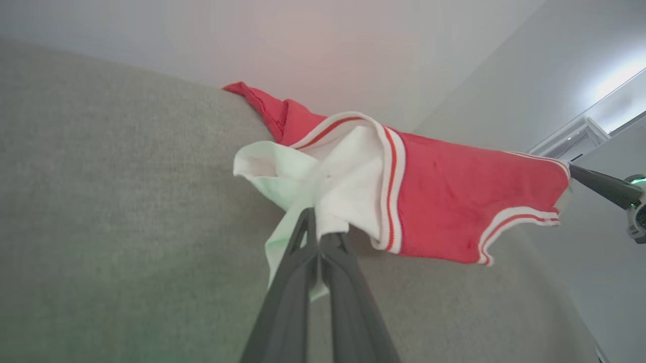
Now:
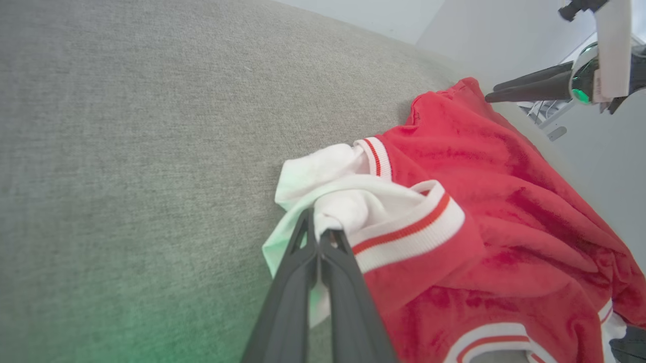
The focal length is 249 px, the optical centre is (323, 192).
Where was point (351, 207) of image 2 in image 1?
moved
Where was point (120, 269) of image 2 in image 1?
out of view
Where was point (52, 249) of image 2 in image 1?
out of view
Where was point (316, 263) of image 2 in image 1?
on the gripper
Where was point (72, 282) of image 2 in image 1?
out of view
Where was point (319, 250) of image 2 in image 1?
on the gripper
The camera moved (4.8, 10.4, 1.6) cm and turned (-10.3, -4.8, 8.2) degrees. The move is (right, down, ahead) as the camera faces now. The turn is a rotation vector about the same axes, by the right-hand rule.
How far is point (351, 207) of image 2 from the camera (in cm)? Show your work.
Same point in image 1: it moved, so can't triangulate
Estimated depth ≈ 9.9 cm
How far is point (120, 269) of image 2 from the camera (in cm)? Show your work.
Same point in image 1: out of view, so can't triangulate
Estimated depth ≈ 8.5 cm
